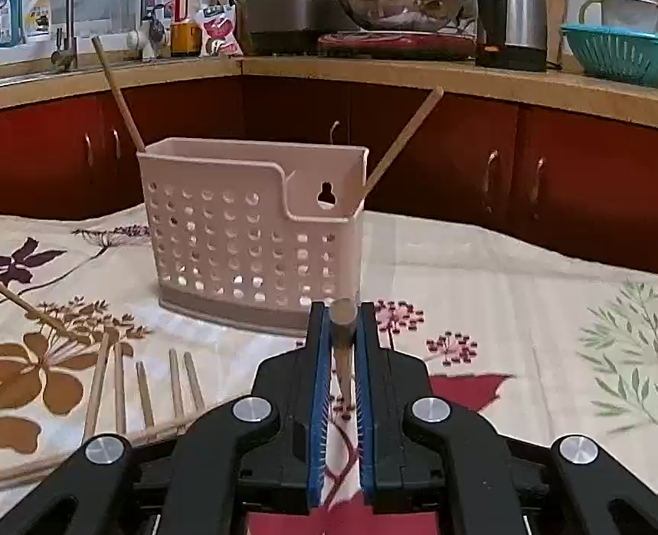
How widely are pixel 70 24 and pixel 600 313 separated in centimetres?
143.5

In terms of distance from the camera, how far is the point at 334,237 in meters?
0.349

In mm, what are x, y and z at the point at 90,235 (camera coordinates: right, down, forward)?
(-308, -33, 556)

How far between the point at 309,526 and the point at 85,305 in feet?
1.026

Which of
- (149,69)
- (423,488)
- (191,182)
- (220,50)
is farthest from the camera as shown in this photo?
(220,50)

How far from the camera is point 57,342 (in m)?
0.365

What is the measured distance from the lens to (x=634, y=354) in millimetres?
343

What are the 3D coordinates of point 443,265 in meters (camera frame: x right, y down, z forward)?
(0.127, -0.001, 0.518)

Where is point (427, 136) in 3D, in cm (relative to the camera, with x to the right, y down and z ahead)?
(17.0, -22.3, 78.1)

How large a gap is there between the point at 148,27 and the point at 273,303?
1.290m

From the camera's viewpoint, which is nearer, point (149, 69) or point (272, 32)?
point (149, 69)

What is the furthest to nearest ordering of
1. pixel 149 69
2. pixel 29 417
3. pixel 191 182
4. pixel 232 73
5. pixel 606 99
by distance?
1. pixel 232 73
2. pixel 149 69
3. pixel 606 99
4. pixel 191 182
5. pixel 29 417

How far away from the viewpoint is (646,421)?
274 mm

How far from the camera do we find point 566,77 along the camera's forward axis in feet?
2.333

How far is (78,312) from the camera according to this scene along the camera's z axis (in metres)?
0.411

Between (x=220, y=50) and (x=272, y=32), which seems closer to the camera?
(x=272, y=32)

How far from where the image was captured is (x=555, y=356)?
1.164 feet

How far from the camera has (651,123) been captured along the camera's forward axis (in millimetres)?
505

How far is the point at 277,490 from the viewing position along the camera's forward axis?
0.068 m

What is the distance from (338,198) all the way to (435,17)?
814 mm

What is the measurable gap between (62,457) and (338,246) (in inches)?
9.84

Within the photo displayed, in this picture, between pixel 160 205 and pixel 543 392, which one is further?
pixel 160 205

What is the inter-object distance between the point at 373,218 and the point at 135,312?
368 millimetres
